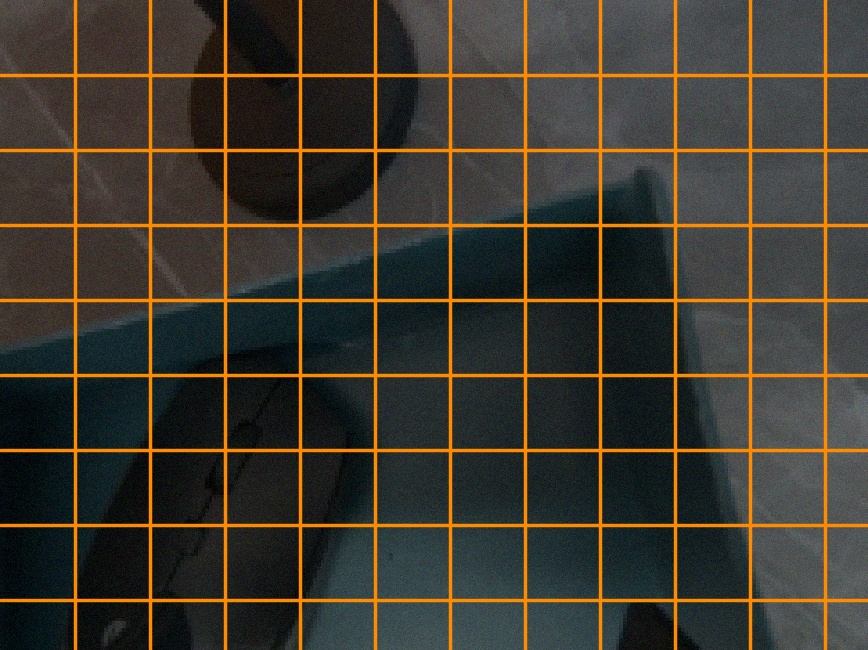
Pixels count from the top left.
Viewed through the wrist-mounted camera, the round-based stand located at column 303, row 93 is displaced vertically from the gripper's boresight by 7 centimeters up.
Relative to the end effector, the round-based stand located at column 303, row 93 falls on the left.
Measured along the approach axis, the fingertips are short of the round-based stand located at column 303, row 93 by 20 centimeters.
